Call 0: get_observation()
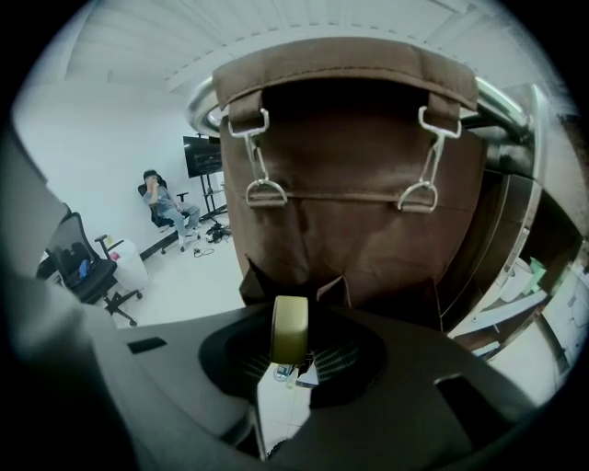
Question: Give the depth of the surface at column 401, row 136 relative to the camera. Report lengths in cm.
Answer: Around 6.3 centimeters

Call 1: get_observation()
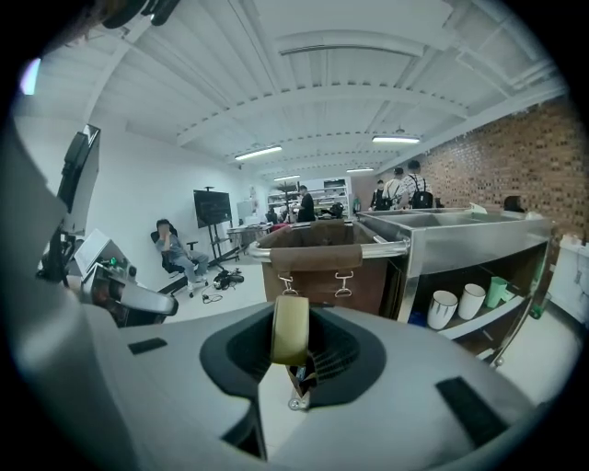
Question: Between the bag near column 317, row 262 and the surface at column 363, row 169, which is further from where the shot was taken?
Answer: The surface at column 363, row 169

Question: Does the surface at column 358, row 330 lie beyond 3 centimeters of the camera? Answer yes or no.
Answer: Yes

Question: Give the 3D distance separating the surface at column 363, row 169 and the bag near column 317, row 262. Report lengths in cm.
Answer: Around 544.2 centimeters

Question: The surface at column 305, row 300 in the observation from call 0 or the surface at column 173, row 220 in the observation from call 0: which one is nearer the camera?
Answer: The surface at column 305, row 300 in the observation from call 0

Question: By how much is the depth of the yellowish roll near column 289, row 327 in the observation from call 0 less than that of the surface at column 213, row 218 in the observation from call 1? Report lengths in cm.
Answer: 306.0 centimeters

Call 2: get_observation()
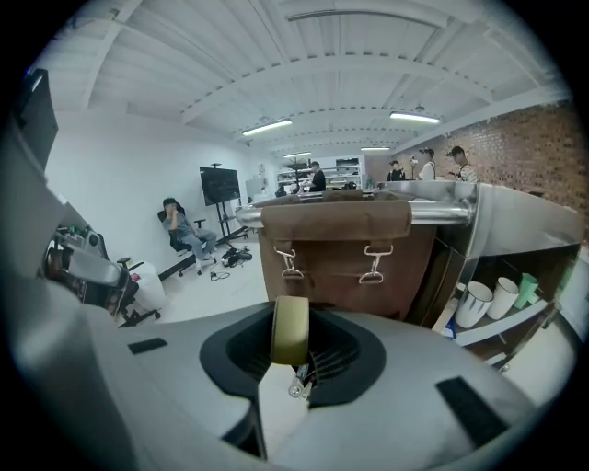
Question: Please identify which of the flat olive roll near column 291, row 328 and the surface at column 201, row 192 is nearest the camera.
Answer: The flat olive roll near column 291, row 328

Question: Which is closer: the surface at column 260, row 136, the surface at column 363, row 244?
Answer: The surface at column 363, row 244

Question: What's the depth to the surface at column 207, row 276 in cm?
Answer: Around 205.6 centimeters

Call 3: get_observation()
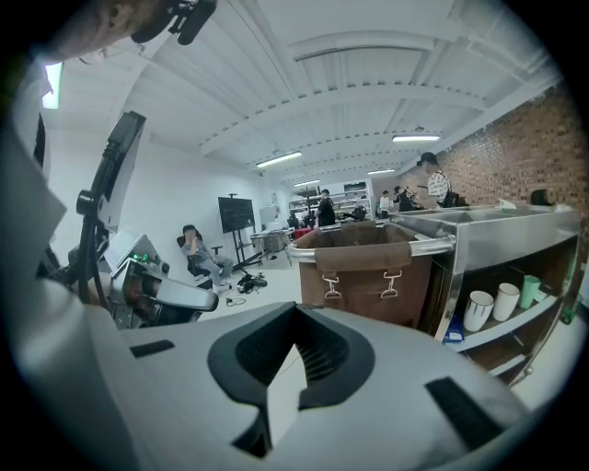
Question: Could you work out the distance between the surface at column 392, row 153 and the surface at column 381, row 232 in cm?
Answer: Around 497.5 centimeters

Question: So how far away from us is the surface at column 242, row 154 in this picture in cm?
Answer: Around 324.1 centimeters

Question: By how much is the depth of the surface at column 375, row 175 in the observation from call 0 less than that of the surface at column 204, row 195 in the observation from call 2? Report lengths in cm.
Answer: 260.3 centimeters

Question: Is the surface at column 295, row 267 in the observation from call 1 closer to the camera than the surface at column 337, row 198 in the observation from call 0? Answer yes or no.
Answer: No

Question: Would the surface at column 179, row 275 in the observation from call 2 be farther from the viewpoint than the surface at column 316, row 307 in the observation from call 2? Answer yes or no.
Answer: Yes

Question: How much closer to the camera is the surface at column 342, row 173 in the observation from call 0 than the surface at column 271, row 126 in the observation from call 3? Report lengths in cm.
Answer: 231.5 centimeters

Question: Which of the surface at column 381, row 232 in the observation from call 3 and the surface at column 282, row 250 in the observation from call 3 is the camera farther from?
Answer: The surface at column 282, row 250 in the observation from call 3

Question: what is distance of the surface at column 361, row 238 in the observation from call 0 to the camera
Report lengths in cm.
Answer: Around 11.1 centimeters

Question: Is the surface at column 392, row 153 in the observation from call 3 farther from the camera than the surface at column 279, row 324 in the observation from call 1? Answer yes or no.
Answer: Yes

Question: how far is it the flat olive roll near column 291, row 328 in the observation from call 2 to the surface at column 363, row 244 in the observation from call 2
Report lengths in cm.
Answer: Around 12.4 centimeters

